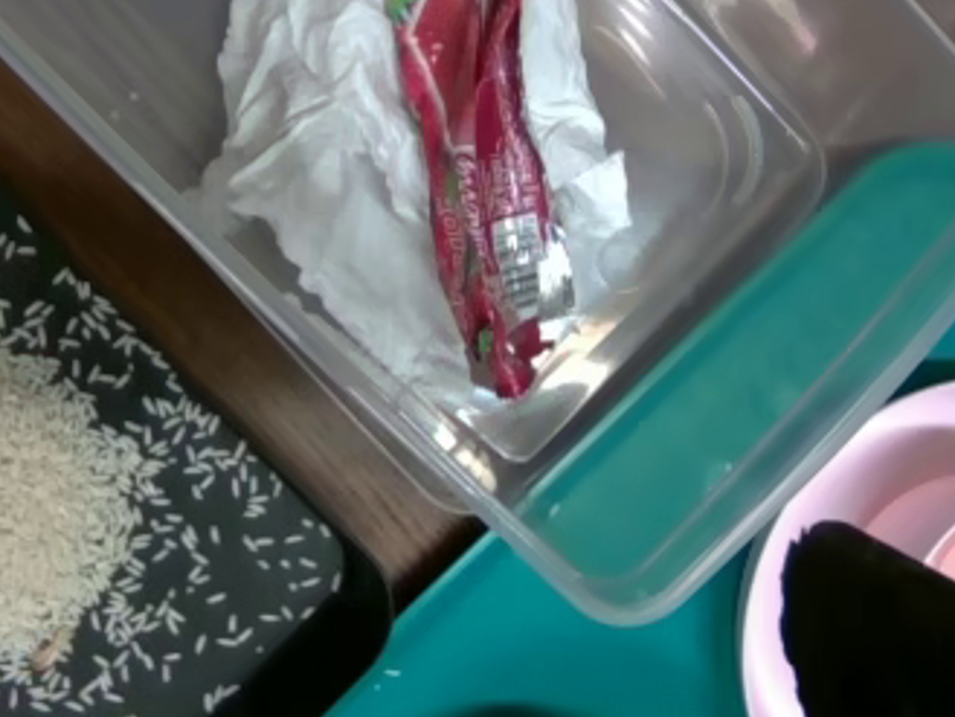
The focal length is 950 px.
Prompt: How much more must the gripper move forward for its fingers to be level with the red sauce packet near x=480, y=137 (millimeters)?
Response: I'd say 183 millimeters.

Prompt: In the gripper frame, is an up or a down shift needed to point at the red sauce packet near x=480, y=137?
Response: Move the gripper down.

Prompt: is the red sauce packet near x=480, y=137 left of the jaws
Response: no

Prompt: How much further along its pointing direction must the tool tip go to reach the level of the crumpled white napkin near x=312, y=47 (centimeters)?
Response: That'd be 20.2 centimeters.

